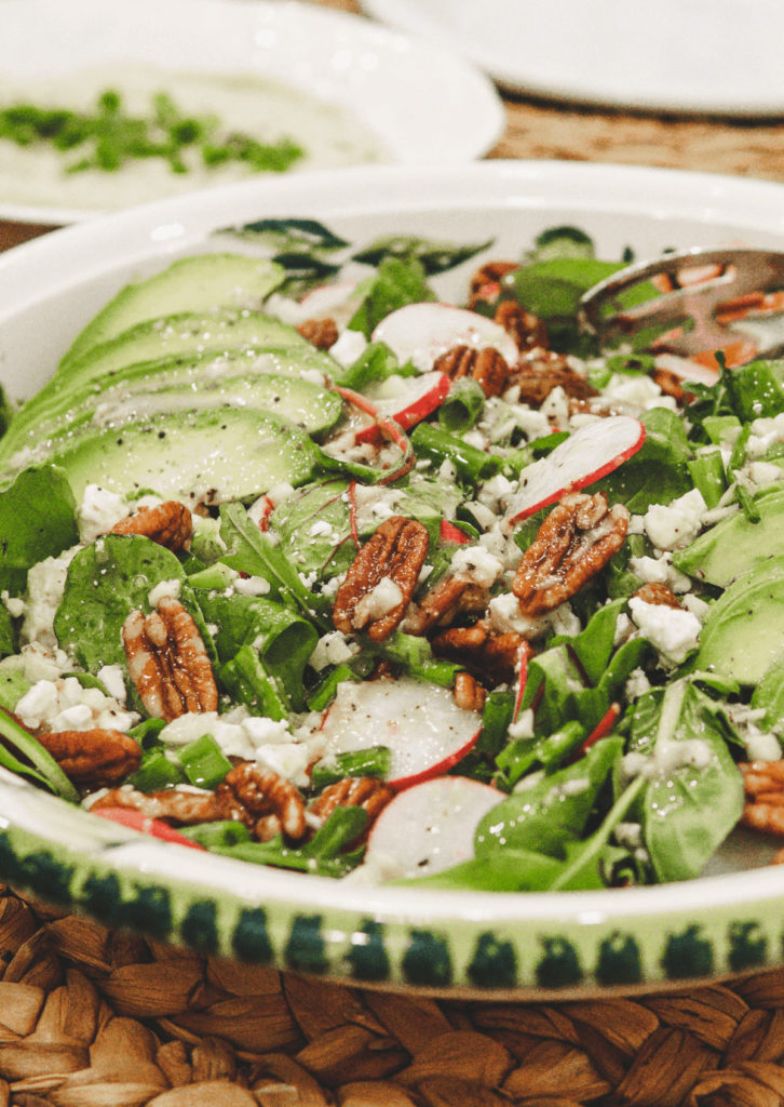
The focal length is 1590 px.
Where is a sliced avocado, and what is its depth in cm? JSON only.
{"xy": [192, 456], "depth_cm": 45.1}
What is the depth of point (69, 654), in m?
0.41
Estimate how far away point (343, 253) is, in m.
0.55
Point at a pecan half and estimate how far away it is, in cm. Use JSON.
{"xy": [166, 804], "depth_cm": 36.7}
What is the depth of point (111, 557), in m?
0.41
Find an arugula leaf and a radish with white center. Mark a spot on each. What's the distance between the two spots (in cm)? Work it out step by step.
Arugula leaf: at (268, 563), depth ≈ 41.1 cm
Radish with white center: at (401, 727), depth ≈ 39.1 cm
Gap in the image plane ≈ 5.2 cm
Depth gap = 41.1 - 39.1 = 2.0 cm
Straight-line distance = √(gap in the image plane² + depth gap²) = √(5.2² + 2.0²) = 5.6 cm
